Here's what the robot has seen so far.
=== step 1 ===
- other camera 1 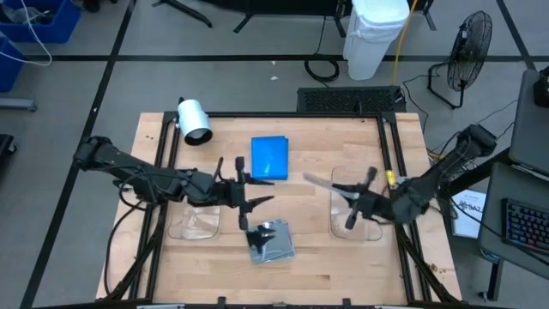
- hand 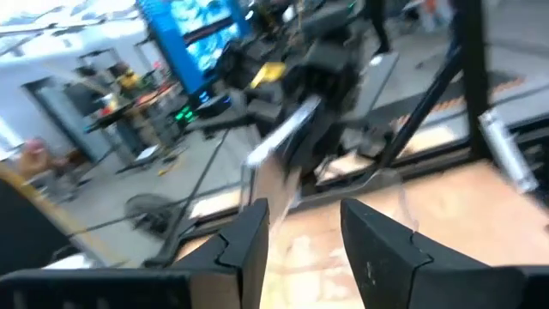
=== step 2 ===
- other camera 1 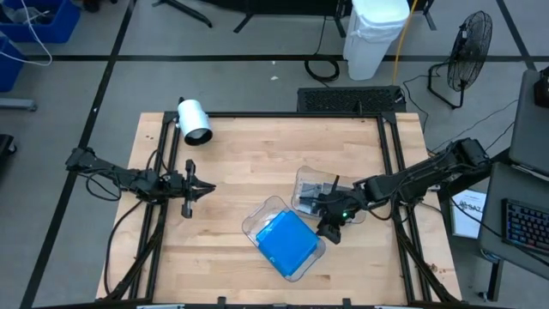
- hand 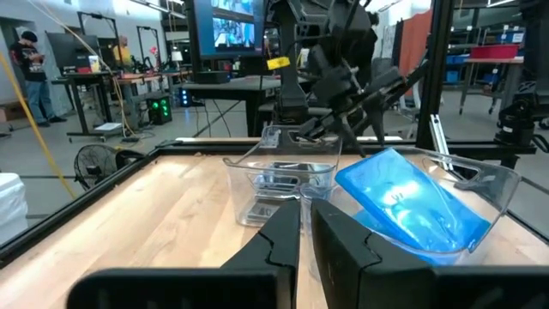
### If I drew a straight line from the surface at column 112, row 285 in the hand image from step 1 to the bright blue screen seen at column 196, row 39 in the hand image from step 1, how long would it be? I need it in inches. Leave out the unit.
50.1

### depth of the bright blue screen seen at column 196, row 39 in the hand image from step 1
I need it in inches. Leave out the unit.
45.6

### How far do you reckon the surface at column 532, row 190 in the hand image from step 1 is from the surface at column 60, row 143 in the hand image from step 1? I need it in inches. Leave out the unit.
241.4

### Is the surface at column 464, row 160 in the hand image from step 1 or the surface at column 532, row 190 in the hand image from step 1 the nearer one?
surface at column 532, row 190 in the hand image from step 1

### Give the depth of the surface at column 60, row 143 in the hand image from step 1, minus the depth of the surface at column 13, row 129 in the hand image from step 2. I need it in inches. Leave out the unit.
27.7

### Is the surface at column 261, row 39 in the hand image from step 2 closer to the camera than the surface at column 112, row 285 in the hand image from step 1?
no

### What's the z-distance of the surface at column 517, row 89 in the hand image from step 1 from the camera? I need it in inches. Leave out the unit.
91.3

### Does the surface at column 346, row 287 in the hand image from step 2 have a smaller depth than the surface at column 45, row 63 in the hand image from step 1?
yes

